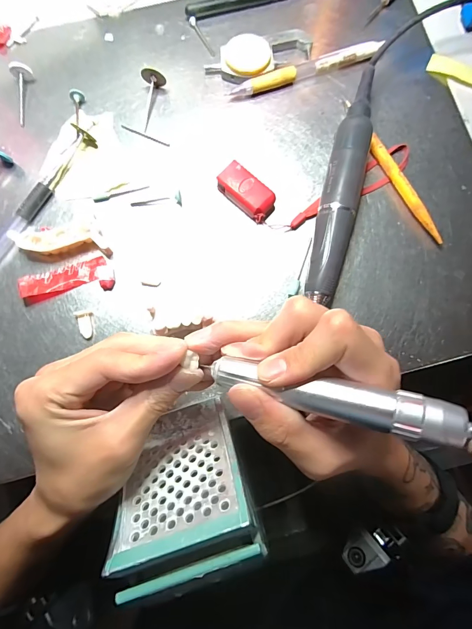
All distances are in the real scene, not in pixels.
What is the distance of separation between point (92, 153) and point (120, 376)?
0.198m

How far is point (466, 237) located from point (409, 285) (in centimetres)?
6.2

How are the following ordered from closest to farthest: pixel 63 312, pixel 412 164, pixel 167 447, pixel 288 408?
pixel 288 408 < pixel 167 447 < pixel 63 312 < pixel 412 164

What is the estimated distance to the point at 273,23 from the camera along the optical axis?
29.2 cm

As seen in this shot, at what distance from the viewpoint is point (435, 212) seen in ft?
0.858

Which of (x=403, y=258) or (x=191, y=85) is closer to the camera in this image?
(x=403, y=258)

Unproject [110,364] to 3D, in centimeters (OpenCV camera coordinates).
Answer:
(-6.2, 2.5, 16.3)

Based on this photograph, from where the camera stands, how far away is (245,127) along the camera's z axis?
27.3 cm

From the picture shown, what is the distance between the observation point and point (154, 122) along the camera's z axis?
10.67 inches

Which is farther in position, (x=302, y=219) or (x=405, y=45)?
(x=405, y=45)

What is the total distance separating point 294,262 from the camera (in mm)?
249

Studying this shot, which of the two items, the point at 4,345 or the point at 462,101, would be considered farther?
the point at 462,101

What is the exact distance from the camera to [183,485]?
19.4 cm

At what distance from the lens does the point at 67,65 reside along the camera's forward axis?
0.933 ft

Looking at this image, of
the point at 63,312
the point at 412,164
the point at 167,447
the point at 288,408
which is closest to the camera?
the point at 288,408

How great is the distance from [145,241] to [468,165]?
0.269m

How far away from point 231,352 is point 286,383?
3.7 centimetres

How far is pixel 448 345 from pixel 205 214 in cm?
20.8

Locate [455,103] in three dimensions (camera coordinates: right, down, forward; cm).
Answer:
(18.7, -18.0, 28.2)

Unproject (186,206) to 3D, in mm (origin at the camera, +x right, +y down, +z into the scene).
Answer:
(-39, -85, 259)

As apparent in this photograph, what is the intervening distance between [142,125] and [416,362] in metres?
0.285

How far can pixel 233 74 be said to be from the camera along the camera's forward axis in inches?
10.76

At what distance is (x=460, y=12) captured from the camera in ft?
0.967
